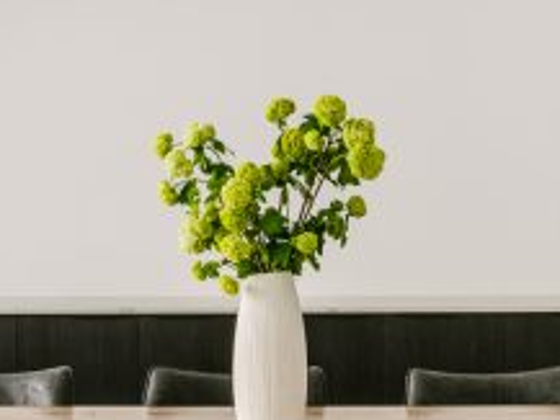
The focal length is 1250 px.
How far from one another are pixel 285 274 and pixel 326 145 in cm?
27

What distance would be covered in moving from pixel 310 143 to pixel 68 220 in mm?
2463

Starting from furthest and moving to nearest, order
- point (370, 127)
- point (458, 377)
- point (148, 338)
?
point (148, 338) → point (458, 377) → point (370, 127)

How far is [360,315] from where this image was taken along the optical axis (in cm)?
422

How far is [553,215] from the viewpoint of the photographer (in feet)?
15.5

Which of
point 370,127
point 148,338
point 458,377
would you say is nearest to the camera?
point 370,127

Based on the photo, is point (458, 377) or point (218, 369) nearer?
point (458, 377)

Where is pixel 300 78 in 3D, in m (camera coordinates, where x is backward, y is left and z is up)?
(-4.70, -0.08, 0.50)

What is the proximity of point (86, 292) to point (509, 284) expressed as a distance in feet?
5.26

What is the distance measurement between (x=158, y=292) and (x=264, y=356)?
2347mm

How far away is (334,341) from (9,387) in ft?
4.30

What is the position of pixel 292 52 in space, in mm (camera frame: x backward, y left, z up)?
(-4696, -50, 595)

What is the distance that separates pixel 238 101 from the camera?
4.70m

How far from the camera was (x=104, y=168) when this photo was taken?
473cm

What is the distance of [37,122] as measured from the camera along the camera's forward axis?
4722mm

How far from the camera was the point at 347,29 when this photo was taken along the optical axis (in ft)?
15.4

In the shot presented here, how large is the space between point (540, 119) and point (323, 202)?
2.89 feet

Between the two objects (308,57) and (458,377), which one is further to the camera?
(308,57)

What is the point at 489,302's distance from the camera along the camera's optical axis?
4.48 meters

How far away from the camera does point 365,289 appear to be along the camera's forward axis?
4.72 metres

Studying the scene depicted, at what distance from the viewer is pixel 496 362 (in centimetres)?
422

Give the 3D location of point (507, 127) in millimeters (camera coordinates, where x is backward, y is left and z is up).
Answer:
(-4707, -861, 314)

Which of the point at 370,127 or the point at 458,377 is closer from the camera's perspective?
the point at 370,127
